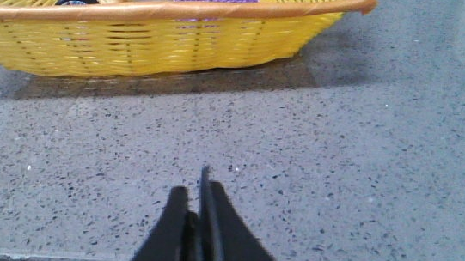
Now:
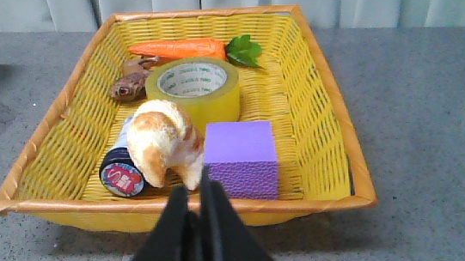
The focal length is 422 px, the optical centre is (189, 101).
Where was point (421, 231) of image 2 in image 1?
[424, 69]
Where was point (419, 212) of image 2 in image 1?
[420, 56]
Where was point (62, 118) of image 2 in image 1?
out of view
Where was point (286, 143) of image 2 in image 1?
hidden
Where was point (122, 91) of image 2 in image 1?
out of view
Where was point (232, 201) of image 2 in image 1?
[203, 4]
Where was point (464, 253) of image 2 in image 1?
out of view
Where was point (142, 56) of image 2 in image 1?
out of view
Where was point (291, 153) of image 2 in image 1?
hidden
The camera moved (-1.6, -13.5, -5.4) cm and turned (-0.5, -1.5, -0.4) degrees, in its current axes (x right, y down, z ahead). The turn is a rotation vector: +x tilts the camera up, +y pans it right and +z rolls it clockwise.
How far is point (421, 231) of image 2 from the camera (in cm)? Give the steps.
Same point in image 1: (424, 69)
Lens distortion: small
Corrected for the turn = (424, 69) rotated by (0.5, 1.5, 0.4) degrees = (439, 66)
Disparity in y = 66 - 231 = -165 px
Pixels from centre = 66 - 101 = -35 px
Depth = (focal length * move down - pixels from centre * move ahead) / disparity = (422 * (-13.5) - (-35) * (-5.4)) / (-165) = (-5697 - 189) / (-165) = -5886 / (-165) = 35.7 cm
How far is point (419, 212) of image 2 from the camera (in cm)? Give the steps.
Same point in image 1: (420, 56)
Lens distortion: small
Corrected for the turn = (420, 56) rotated by (0.5, 1.5, 0.4) degrees = (435, 53)
Disparity in y = 53 - 212 = -159 px
Pixels from centre = 53 - 101 = -48 px
Depth = (focal length * move down - pixels from centre * move ahead) / disparity = (422 * (-13.5) - (-48) * (-5.4)) / (-159) = (-5697 - 259.2) / (-159) = -5956.2 / (-159) = 37.5 cm
